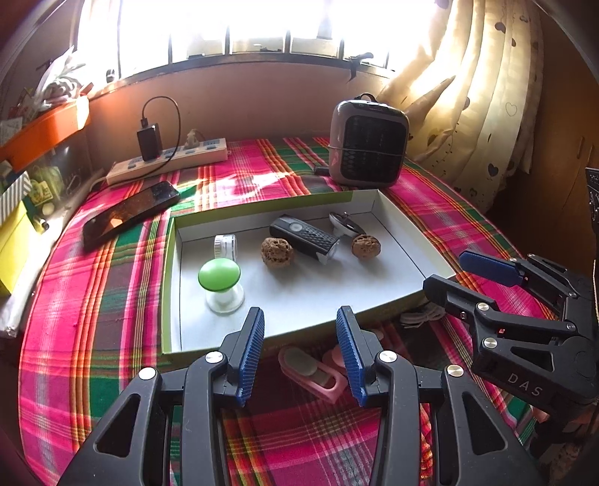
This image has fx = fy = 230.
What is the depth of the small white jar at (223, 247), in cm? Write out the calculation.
True span ≈ 2.1 cm
Endpoints: (213, 248), (236, 247)
Span in the image = √((236 − 213)² + (248 − 247)²) = 23 px
Depth = focal length × true span ÷ span in the image = 230 × 2.1 ÷ 23 = 21.0 cm
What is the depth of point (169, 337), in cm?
12.9
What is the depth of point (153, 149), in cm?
34.2
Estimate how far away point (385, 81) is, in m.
0.468
